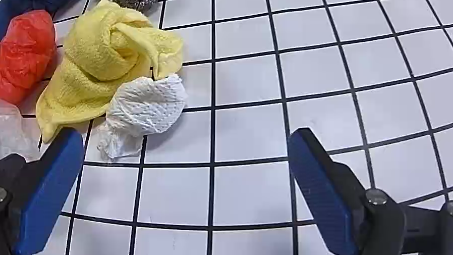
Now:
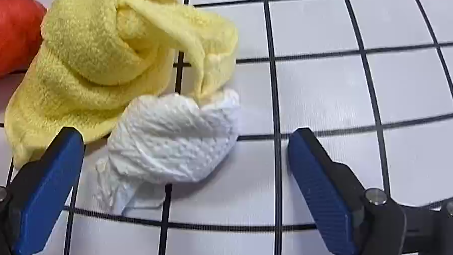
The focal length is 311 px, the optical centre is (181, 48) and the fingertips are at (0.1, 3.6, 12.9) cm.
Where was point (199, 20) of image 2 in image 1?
[161, 37]
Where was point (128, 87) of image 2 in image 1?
[119, 81]
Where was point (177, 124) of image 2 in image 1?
[142, 92]
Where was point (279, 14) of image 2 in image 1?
[221, 32]
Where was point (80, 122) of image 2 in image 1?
[89, 106]
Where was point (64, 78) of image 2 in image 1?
[79, 76]
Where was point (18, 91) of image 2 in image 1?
[45, 91]
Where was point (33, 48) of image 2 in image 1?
[56, 62]
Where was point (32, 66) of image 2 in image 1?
[55, 73]
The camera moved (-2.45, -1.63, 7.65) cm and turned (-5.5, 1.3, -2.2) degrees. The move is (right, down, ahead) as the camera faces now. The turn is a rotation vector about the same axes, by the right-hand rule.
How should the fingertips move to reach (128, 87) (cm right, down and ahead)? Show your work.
Same point in image 1: (119, 81)
Lens distortion: small
Corrected for the turn = (119, 81) rotated by (5.5, -1.3, 2.2) degrees = (111, 49)
Shift in y = 49 − 87 = -38 px
Pixels from centre = 49 − 48 = 1 px
Depth = (focal length × move down − pixels from centre × move ahead) / shift = (311 × (-1.63) − 1 × 7.65) / (-38) = (-506.93 − 7.65) / (-38) = -514.58 / (-38) = 13.5 cm
Right of the camera = (x − centre x) × depth / focal length = (128 − 181) × 13.5 / 311 = -2.3 cm
Down from the camera = (y − centre y) × depth / focal length = (87 − 48) × 13.5 / 311 = 1.7 cm
From the fingertips = (right, down, depth) − fingertips = (-2.3, 1.7, 13.5) − (0.1, 3.6, 12.9) = (-2.4, -1.9, 0.6) cm
Between the fingers? maybe
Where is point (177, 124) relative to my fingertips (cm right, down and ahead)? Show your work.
Same point in image 1: (142, 92)
Lens distortion: small
Corrected for the turn = (142, 92) rotated by (5.5, -1.3, 2.2) degrees = (134, 60)
Shift in y = 60 − 124 = -64 px
Pixels from centre = 60 − 48 = 12 px
Depth = (focal length × move down − pixels from centre × move ahead) / shift = (311 × (-1.63) − 12 × 7.65) / (-64) = (-506.93 − 91.8) / (-64) = -598.73 / (-64) = 9.4 cm
Right of the camera = (x − centre x) × depth / focal length = (177 − 181) × 9.4 / 311 = -0.1 cm
Down from the camera = (y − centre y) × depth / focal length = (124 − 48) × 9.4 / 311 = 2.3 cm
From the fingertips = (right, down, depth) − fingertips = (-0.1, 2.3, 9.4) − (0.1, 3.6, 12.9) = (-0.2, -1.3, -3.5) cm
Between the fingers? no
